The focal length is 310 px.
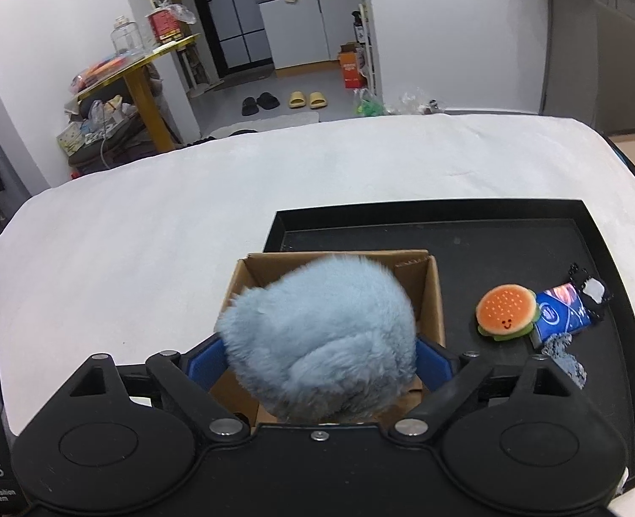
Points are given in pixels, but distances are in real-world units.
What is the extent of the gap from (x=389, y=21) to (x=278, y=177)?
1.14 metres

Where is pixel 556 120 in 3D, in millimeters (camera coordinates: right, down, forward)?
(521, -301, 491)

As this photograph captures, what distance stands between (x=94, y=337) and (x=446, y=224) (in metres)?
0.48

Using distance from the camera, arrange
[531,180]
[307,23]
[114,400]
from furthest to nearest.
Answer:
1. [307,23]
2. [531,180]
3. [114,400]

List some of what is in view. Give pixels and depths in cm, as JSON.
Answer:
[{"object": "small burger plush", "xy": [506, 312], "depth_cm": 23.7}, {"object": "blue packet", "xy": [562, 313], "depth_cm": 23.0}, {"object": "tray", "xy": [480, 234], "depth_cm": 33.6}, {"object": "black-and-white keychain", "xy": [590, 287], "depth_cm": 24.0}, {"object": "fluffy blue plush toy", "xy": [320, 341], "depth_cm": 9.9}]

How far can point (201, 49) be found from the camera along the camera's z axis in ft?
8.07

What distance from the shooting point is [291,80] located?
7.227 ft

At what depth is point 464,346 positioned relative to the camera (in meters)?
0.26

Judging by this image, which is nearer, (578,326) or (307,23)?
(578,326)

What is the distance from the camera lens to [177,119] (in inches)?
59.78

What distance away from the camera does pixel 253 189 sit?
0.50m

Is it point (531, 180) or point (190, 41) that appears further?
point (190, 41)

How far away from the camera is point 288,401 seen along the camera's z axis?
3.83 inches

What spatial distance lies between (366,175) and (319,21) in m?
2.28

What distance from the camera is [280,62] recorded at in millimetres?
2274

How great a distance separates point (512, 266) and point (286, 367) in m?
0.30

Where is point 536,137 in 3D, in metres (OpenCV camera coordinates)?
(0.417, -0.231, 0.463)

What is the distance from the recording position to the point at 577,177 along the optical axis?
37.6 cm
